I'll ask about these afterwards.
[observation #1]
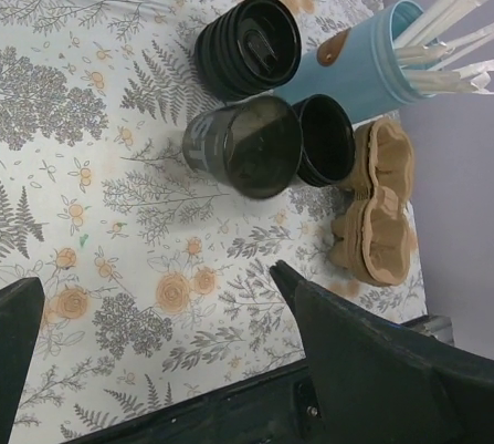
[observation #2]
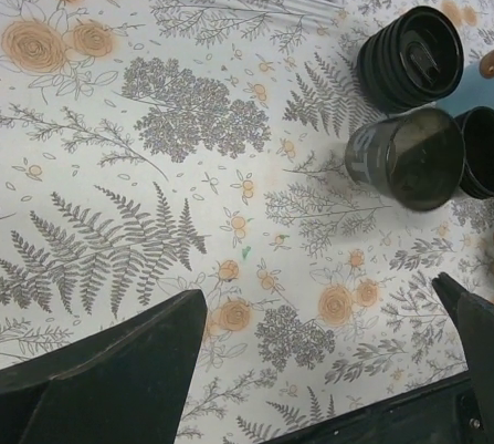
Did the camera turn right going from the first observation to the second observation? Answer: No.
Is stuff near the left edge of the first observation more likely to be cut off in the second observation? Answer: No.
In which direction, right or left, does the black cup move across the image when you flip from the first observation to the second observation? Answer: Right.
